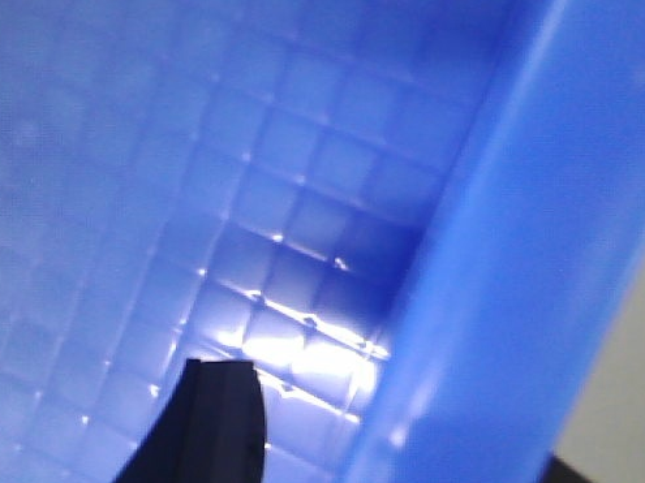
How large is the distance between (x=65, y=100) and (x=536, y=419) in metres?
0.215

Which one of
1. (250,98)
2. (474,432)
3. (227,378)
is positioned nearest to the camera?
(474,432)

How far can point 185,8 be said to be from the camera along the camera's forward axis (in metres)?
0.228

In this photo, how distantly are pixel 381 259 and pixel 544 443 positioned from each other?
0.155 m

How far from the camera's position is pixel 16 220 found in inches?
9.48

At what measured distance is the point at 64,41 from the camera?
0.771 ft

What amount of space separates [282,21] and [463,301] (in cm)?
17.5

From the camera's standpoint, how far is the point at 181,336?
0.234m

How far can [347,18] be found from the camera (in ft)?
0.719

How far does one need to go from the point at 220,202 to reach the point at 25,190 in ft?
0.247

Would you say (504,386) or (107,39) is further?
(107,39)

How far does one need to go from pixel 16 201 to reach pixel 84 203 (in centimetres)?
2.7

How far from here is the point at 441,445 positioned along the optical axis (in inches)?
2.81

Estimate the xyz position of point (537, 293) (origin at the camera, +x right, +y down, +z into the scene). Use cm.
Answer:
(2.3, 0.6, 7.0)

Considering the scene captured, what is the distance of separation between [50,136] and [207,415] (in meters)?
0.180

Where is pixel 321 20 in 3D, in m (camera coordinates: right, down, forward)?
(0.000, -0.076, 0.221)

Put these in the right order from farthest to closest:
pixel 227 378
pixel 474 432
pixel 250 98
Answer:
pixel 250 98 > pixel 227 378 > pixel 474 432

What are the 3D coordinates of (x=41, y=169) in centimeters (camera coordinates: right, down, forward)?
(-10.4, -2.7, 23.8)

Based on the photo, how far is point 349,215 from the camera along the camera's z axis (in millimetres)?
224

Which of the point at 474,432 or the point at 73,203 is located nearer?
the point at 474,432

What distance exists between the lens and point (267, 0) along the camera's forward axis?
0.732 feet

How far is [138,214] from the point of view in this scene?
0.767 feet

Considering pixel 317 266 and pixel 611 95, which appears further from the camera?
pixel 317 266
